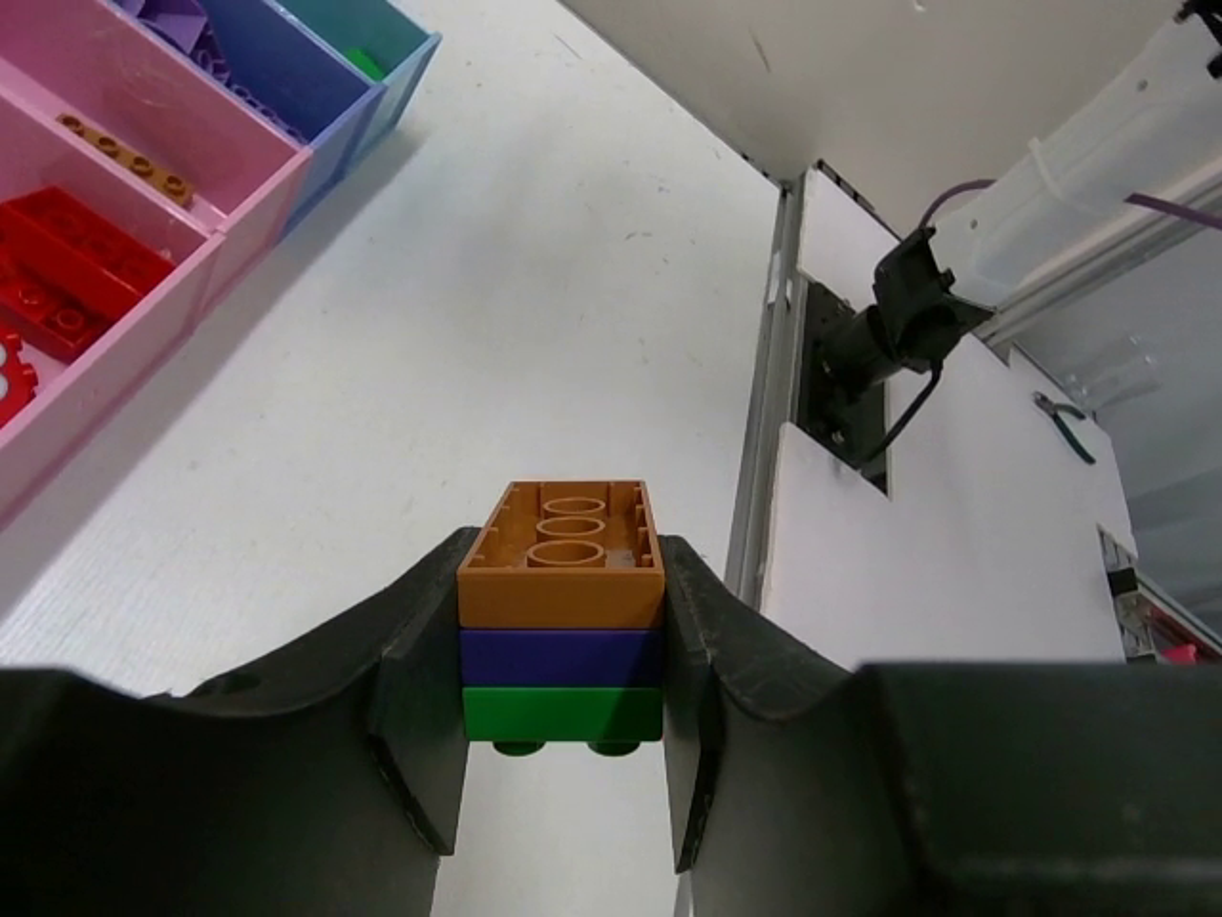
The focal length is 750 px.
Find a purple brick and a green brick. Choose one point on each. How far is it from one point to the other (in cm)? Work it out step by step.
Purple brick: at (499, 658), depth ≈ 11.6 cm
Green brick: at (503, 715), depth ≈ 11.8 cm
Difference across the image ≈ 1.0 cm
Depth difference = 11.8 - 11.6 = 0.2 cm
Total distance = sqrt(difference across the image^2 + depth difference^2) = sqrt(1.0^2 + 0.2^2) = 1.0 cm
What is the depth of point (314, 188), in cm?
40.8
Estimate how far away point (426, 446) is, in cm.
41.2
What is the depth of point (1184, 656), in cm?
85.4
